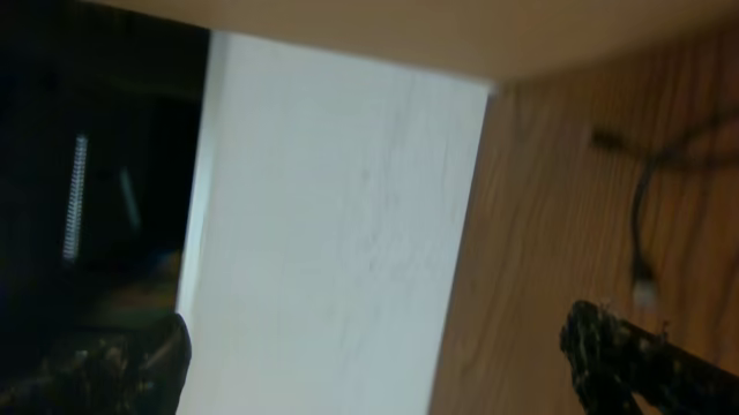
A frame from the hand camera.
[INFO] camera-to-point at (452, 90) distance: 51.9 cm
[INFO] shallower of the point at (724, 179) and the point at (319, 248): The point at (724, 179)
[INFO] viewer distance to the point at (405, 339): 56.1 cm
